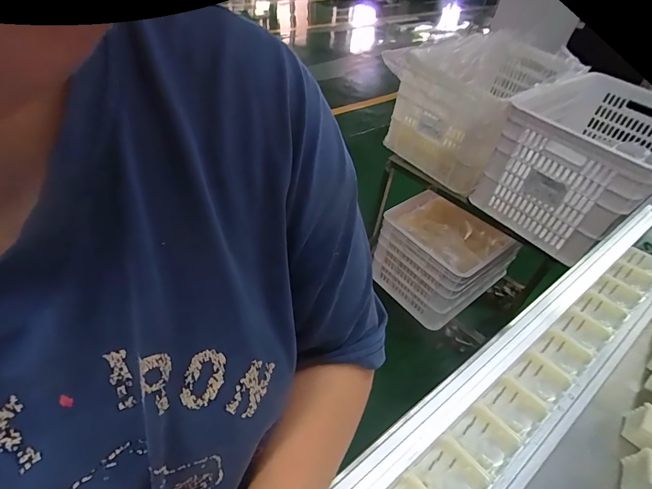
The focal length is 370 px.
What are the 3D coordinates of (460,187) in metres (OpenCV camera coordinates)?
(0.434, -0.183, 1.211)

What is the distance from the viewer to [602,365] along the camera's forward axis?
42.4 centimetres

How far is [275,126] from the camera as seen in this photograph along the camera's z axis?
196 mm

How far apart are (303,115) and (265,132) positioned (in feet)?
0.081

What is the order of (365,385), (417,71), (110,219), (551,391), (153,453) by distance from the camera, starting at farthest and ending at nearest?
(417,71) → (551,391) → (365,385) → (153,453) → (110,219)

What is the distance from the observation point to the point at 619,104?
1.343 meters

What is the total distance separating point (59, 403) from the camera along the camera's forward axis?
0.577ft

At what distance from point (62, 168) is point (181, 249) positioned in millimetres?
58

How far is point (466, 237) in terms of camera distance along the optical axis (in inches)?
55.90

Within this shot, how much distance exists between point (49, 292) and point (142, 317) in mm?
39

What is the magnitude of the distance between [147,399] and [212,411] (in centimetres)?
3.9

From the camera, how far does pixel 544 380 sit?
15.65 inches

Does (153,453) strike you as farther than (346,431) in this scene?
No

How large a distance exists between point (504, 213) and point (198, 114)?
3.651 ft

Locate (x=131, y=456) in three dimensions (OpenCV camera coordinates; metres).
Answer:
(-0.101, 0.110, 0.194)

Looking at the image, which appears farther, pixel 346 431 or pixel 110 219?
pixel 346 431

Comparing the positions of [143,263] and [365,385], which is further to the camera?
[365,385]

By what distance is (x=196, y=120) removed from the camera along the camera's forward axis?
6.99 inches

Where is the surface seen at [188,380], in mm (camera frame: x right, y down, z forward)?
(-73, 72, 199)

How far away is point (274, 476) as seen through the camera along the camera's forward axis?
0.274 metres

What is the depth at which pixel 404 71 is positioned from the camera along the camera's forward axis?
113.8cm

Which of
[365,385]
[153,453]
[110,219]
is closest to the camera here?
[110,219]

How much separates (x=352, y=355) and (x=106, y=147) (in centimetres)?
22.7
